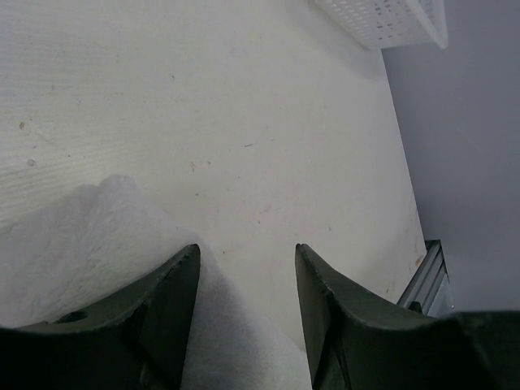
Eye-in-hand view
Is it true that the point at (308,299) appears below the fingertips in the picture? yes
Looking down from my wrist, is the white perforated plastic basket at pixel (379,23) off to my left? no
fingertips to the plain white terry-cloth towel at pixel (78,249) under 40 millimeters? no
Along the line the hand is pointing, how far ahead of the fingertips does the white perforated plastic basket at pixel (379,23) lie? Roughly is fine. 0.35 meters
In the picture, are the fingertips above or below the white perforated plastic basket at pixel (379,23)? below
